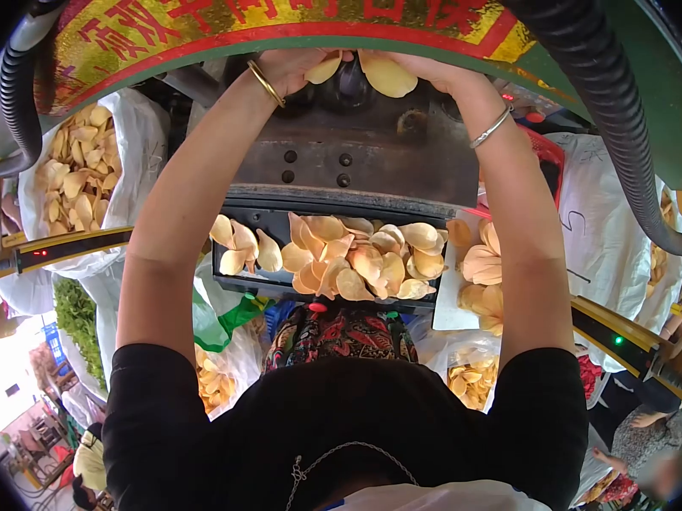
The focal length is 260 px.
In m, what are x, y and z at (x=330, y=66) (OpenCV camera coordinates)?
(-0.012, -0.200, 0.226)

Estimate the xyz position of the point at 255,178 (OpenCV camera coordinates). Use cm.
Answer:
(-13.6, -12.2, 38.9)

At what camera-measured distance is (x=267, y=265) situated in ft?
1.812

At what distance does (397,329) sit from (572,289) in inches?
15.82

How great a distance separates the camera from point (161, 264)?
0.628ft

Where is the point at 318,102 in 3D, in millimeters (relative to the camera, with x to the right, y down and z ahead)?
(-29, -193, 292)

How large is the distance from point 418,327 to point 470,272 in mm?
426

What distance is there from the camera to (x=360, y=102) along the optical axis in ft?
1.009

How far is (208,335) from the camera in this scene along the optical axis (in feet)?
2.198

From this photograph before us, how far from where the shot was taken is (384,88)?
10.05 inches

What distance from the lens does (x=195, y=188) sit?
0.198 metres

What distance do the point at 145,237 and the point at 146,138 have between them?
362 mm

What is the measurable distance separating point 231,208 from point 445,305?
0.527m

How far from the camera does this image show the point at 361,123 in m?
0.289

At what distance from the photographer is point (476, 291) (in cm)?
50.5

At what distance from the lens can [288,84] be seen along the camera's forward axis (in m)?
0.217
